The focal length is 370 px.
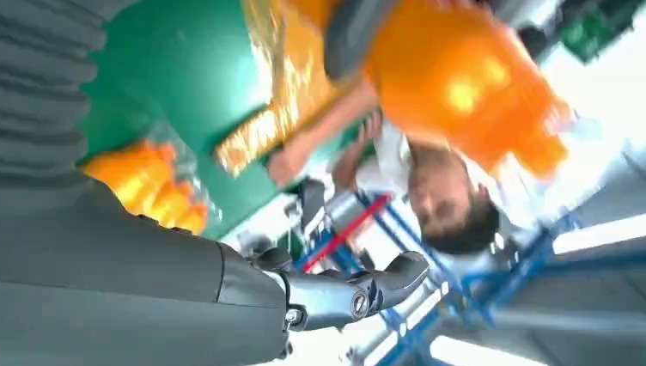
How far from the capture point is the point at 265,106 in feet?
1.870

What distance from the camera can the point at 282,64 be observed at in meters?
0.487

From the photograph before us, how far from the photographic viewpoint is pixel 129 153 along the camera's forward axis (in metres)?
0.393

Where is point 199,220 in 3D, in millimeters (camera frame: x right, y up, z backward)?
(-184, -56, -566)

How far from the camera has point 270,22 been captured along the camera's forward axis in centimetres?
40.3

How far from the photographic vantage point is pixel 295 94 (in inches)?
23.04

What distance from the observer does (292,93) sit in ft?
1.878

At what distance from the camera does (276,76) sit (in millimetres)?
508

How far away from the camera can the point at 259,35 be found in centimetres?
41.8

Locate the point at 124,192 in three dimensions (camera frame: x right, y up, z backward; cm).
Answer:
(-19.9, -0.9, -37.9)

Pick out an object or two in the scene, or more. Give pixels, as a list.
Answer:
- bottle [454, 76]
